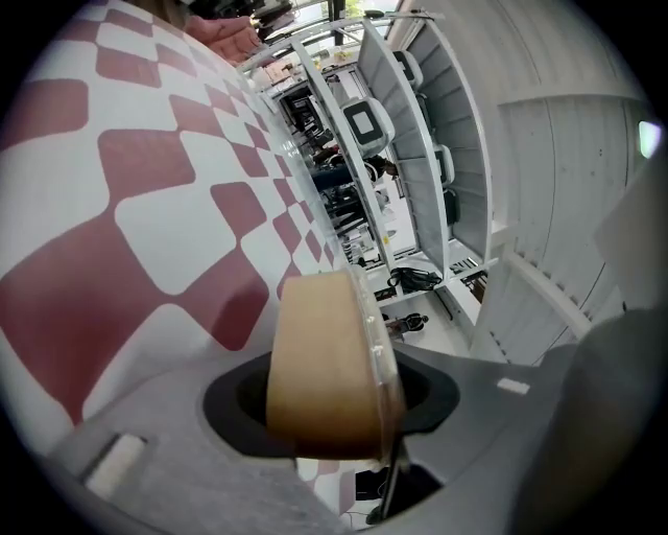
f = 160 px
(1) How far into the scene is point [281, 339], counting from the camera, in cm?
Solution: approximately 6.4 centimetres
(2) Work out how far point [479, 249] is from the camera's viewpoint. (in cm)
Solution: approximately 127.0 centimetres
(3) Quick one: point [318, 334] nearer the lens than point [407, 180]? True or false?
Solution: true
